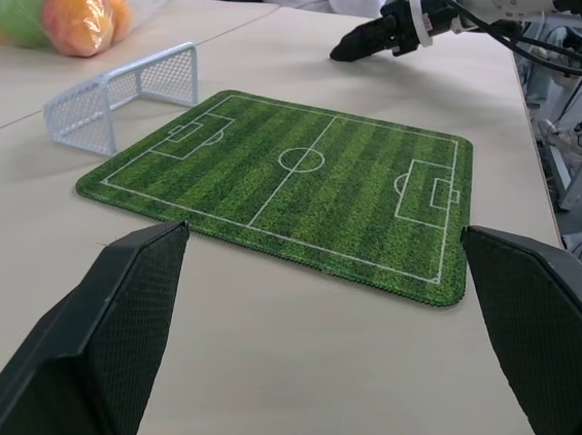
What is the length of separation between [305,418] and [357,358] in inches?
1.31

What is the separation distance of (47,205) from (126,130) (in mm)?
98

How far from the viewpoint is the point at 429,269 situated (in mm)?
203

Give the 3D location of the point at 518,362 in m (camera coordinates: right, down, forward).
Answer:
(0.044, 0.028, 0.077)

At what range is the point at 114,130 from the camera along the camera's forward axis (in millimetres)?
313

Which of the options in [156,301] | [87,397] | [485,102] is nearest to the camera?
[87,397]

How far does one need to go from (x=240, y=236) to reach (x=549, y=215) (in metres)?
0.190

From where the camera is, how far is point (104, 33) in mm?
436

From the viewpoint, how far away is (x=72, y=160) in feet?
0.906

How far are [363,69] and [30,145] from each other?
33.6 cm

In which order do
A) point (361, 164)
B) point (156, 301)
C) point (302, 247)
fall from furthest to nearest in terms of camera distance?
point (361, 164)
point (302, 247)
point (156, 301)

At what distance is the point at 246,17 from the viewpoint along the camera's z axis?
2.101 feet

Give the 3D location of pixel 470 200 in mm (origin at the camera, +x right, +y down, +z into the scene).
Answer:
(114, -11, 256)

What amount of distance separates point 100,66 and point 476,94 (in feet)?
1.300

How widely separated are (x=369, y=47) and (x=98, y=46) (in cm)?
29.8

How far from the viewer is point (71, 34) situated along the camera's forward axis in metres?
0.417

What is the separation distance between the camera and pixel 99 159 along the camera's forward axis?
27.8 centimetres

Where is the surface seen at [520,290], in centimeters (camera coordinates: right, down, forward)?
(4.4, 1.4, 7.6)

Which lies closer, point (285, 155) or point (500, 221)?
point (500, 221)

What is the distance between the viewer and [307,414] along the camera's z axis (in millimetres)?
145

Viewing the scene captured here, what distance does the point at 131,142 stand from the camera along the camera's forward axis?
298 mm

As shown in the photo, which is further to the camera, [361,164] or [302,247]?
[361,164]
